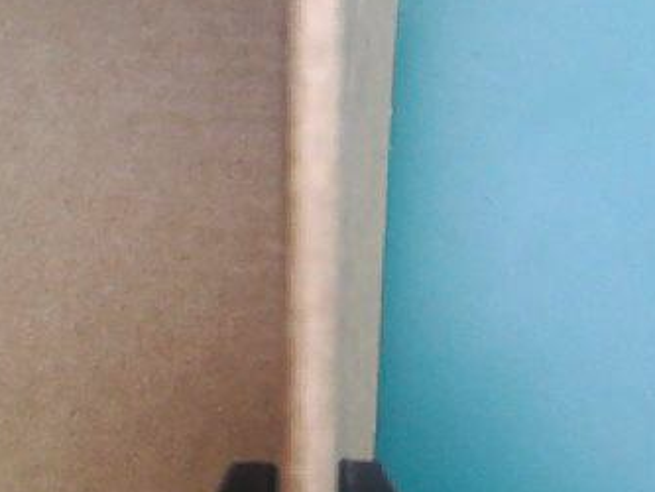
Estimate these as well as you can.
In three-dimensional space, how far apart are the point at [516, 189] and the point at [195, 463]? In inches, please.
Around 3.5 inches
Find the distance between the point at [195, 463] and the camera. In inches, please.
Around 7.6 inches
From the camera, how far is the point at [115, 195]? In inches, please.
Around 7.5 inches
Estimate, in the real 3D scene, the distance from the point at [115, 195] to the point at [557, 422]. In inches, please.
Around 4.0 inches
How far away from the viewer does the point at [557, 422] sit? In inches, please.
Around 8.0 inches
Where along the depth axis is the point at [516, 189], counting from the camera? In inches, please.
Around 8.4 inches
how far away is the point at [500, 306] from the point at [595, 302]
In inches, please.
Around 0.8 inches
Can you tell how far the point at [595, 302] is from the camera? In inches, please.
Around 8.2 inches
